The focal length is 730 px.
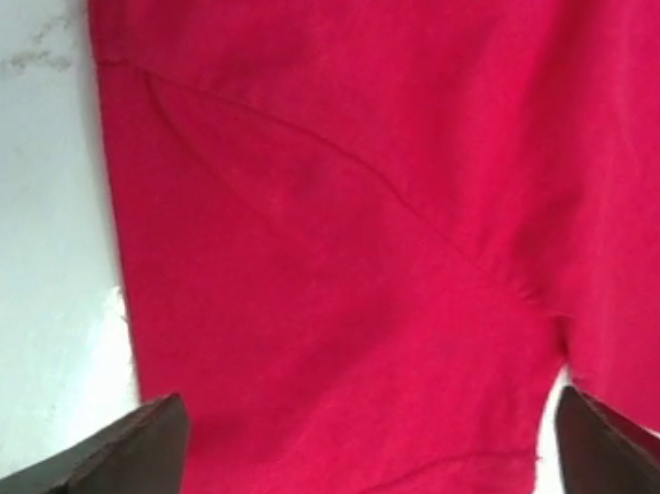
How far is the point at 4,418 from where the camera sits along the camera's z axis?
0.660 feet

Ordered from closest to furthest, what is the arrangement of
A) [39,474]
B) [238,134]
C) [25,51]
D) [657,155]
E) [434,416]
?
1. [39,474]
2. [25,51]
3. [238,134]
4. [434,416]
5. [657,155]

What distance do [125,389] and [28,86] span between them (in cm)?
8.7

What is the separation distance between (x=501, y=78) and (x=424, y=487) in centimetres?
15.7

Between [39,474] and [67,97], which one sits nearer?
[39,474]

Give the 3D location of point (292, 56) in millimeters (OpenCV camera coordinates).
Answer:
(-10, -54, 215)

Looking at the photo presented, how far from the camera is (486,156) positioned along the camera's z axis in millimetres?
257

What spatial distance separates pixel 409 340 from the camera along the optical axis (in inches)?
10.26

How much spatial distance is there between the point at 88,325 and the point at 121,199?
37mm

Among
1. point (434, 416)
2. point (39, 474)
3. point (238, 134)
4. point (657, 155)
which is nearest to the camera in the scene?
point (39, 474)

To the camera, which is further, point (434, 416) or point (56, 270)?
point (434, 416)

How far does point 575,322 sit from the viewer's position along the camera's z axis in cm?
28.3

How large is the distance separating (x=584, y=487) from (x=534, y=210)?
16.4cm

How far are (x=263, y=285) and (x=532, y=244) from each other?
4.23 inches

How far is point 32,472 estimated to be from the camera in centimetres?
10.0

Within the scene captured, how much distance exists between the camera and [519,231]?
272 millimetres

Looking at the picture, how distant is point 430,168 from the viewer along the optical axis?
247mm

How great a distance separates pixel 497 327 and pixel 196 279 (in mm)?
122

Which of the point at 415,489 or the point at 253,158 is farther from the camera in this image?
the point at 415,489

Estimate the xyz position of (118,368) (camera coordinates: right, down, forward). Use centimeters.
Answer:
(-6.2, 3.6, 21.4)

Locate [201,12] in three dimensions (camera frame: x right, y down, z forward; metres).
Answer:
(-0.034, -0.062, 0.201)

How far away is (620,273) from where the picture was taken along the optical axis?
307 mm

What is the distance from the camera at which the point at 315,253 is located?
0.772 feet
